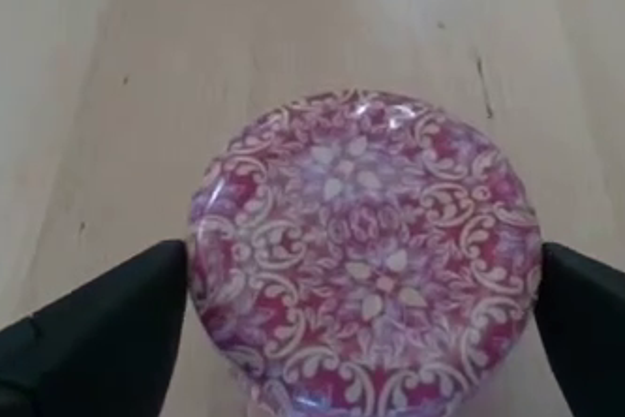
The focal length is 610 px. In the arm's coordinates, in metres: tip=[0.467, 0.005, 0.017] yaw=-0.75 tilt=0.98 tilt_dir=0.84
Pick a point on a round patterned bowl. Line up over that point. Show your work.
Round patterned bowl: pixel (368, 233)
Spot straight below the gripper: (367, 268)
Gap right in the image ≈ -0.001 m
Gap up in the image ≈ 0.001 m
Image right, in the arm's axes = (cos(yaw), sin(yaw)) = (cos(-0.75), sin(-0.75)) = (0.732, -0.682)
Image up, in the arm's axes = (-sin(yaw), cos(yaw)) = (0.682, 0.732)
Move = gap right × image right + gap up × image up = -0.001 × (0.732, -0.682) + 0.001 × (0.682, 0.732) = (0.000, 0.001) m
New position = tip + move = (0.467, 0.005) + (0.000, 0.001) = (0.467, 0.006) m
Length of the move = √(0.000² + 0.001²) = 0.001 m
Lined up before moving (within 0.02 m)? 0.001 < 0.02, so yes
